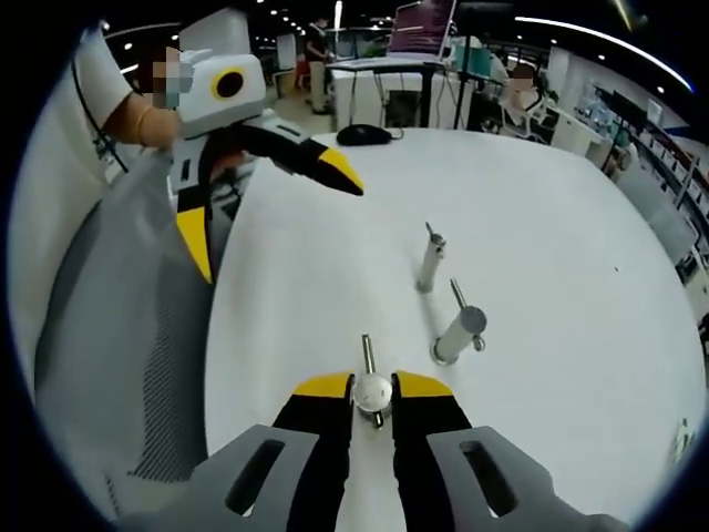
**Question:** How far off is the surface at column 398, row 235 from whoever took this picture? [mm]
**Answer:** Approximately 260 millimeters

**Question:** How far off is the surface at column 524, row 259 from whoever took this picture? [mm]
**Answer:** Approximately 237 millimeters

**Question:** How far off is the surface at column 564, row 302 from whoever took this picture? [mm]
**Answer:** Approximately 199 millimeters

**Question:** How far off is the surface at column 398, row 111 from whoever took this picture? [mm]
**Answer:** Approximately 1880 millimeters

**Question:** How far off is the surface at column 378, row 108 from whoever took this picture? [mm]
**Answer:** Approximately 1595 millimeters

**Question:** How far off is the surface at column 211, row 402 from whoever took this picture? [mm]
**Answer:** Approximately 146 millimeters

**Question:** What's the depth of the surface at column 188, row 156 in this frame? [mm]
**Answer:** Approximately 124 millimeters

